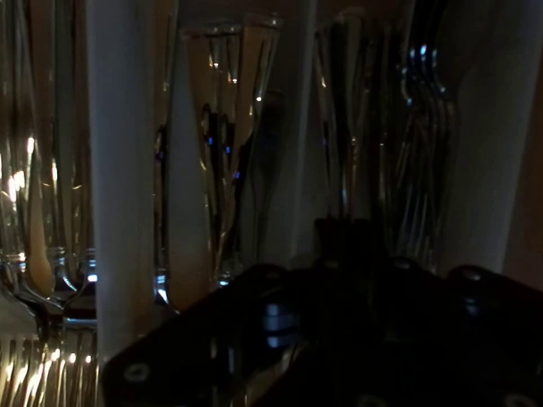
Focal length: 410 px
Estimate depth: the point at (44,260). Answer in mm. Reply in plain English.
Relative to the camera, the point at (44,260) sits at a depth of 182 mm.
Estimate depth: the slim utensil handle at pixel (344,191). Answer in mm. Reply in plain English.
Relative to the camera, the slim utensil handle at pixel (344,191) sits at a depth of 175 mm.
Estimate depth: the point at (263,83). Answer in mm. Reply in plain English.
Relative to the camera, the point at (263,83) sits at a depth of 167 mm.
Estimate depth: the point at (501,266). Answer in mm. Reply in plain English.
Relative to the camera, the point at (501,266) sits at a depth of 146 mm.
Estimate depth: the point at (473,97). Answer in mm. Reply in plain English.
Relative to the camera, the point at (473,97) sits at a depth of 156 mm.
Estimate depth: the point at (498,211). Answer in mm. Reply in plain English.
Relative to the camera, the point at (498,211) sits at a depth of 147 mm.
